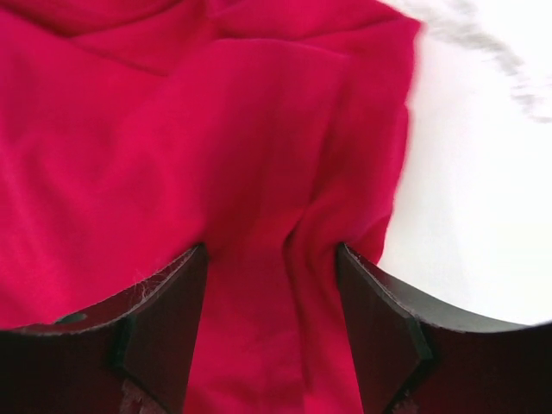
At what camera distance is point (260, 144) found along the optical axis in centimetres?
14.1

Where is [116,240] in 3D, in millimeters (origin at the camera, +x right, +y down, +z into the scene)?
(-71, 15, 150)

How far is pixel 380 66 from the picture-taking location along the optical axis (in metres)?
0.139

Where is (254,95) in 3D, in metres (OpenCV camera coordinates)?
(-0.008, -0.046, 0.137)

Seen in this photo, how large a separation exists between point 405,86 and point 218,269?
11.3 cm

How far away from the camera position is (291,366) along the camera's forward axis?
0.503 ft

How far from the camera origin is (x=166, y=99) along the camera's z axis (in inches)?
5.64

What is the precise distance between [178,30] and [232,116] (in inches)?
1.84

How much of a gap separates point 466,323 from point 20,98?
0.609 feet

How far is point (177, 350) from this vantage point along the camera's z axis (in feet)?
0.347

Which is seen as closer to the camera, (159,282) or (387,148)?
(159,282)

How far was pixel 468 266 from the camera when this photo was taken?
151 mm

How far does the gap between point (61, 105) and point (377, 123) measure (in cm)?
13.9

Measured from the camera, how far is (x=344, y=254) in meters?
0.134

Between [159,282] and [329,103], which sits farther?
[329,103]

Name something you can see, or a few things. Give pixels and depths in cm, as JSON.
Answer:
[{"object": "crimson cloth", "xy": [172, 129], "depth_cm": 14.1}]

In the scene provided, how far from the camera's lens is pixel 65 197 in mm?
149
